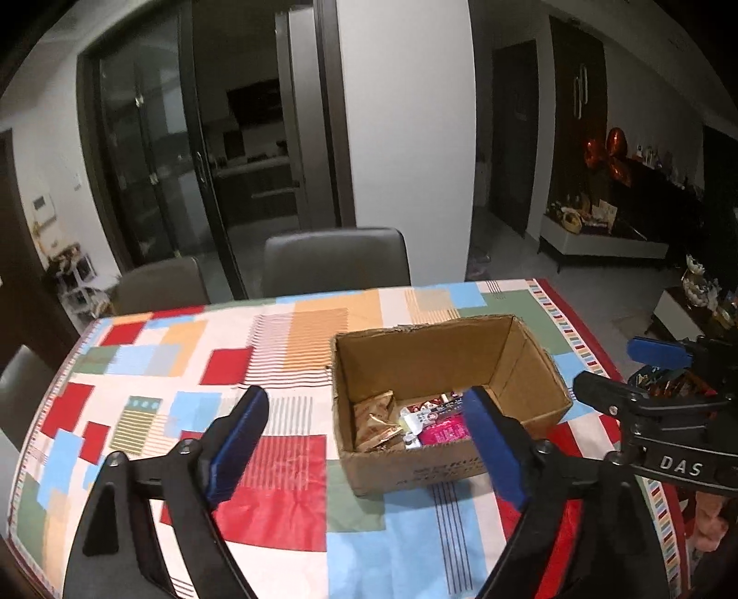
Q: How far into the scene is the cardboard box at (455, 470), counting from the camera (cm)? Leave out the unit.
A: 26.7
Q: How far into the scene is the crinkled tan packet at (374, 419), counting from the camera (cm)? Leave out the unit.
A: 33.7
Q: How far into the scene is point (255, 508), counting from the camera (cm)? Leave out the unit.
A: 28.7
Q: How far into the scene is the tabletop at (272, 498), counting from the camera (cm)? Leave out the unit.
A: 30.2
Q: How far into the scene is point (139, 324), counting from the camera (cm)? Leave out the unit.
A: 62.3
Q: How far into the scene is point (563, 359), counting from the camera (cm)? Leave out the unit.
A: 44.0
